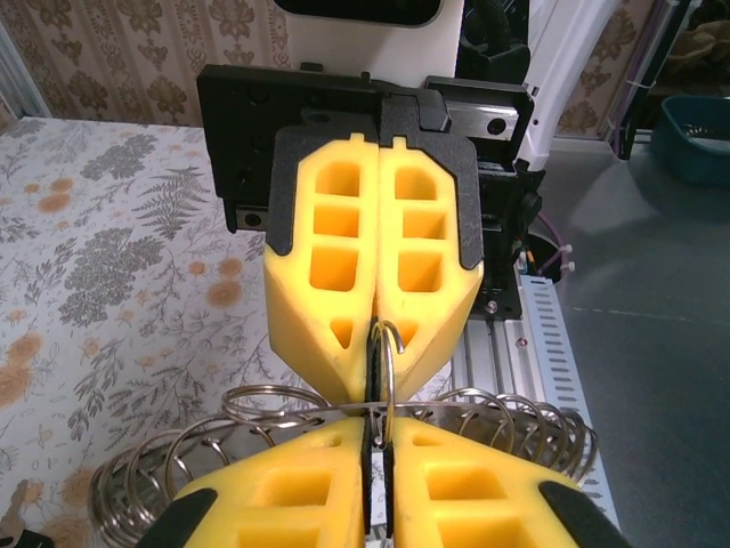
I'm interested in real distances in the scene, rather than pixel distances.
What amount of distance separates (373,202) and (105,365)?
439mm

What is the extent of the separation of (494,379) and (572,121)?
1.712ft

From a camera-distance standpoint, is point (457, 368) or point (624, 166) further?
point (624, 166)

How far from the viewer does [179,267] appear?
1.741ft

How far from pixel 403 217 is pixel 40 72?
36.24 inches

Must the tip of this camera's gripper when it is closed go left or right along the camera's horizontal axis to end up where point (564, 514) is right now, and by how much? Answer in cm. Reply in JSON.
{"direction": "right", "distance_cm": 2.4}

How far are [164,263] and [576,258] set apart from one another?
1.672ft

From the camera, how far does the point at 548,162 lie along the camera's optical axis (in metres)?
0.697

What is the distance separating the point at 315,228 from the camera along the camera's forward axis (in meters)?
0.107

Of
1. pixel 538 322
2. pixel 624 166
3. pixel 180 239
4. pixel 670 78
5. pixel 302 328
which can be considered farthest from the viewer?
pixel 670 78

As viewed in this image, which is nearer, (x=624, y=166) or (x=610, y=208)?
(x=610, y=208)

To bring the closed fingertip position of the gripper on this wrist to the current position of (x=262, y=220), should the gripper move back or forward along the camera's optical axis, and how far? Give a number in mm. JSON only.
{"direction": "forward", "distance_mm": 68}

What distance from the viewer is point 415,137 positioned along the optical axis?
11.7cm

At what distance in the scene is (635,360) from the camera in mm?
463

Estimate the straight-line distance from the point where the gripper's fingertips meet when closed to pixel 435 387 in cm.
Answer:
35.7

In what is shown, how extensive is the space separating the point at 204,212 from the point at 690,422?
0.600m

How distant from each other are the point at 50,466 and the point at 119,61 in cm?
63.6

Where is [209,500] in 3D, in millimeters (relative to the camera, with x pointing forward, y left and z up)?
(62, 22, -32)

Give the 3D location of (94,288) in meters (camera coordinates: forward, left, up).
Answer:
(0.505, 0.315, -0.016)

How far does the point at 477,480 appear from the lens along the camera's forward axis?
72 mm

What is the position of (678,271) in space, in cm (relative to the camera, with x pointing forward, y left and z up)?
(54.8, -38.5, 0.4)

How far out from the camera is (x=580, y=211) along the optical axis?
620mm

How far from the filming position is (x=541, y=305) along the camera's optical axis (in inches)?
20.02

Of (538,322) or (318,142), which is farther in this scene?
(538,322)

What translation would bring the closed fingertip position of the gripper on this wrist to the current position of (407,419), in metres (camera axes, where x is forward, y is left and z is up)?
(-0.007, -0.006, 0.006)

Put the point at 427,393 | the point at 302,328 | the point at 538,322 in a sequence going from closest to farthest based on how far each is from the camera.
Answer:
1. the point at 302,328
2. the point at 427,393
3. the point at 538,322

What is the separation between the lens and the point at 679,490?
0.378 meters
